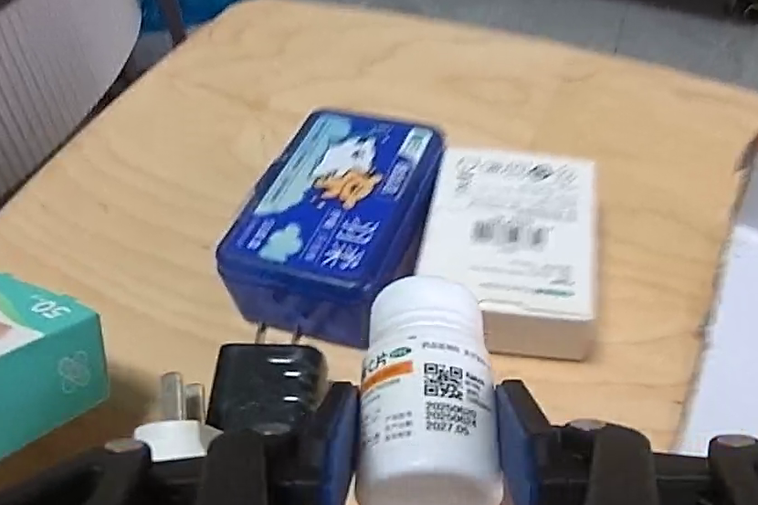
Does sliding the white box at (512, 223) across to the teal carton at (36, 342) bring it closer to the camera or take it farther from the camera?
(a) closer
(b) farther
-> (a) closer
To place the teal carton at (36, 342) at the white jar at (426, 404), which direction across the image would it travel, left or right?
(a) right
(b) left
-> (a) right
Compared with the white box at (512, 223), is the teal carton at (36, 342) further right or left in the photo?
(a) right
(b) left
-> (b) left
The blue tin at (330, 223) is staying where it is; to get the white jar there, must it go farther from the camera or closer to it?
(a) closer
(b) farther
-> (b) farther
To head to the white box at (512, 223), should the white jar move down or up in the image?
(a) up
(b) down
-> (a) up
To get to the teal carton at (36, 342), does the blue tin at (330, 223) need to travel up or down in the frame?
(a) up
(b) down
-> (b) down
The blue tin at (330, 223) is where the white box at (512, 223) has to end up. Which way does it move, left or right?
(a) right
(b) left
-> (b) left
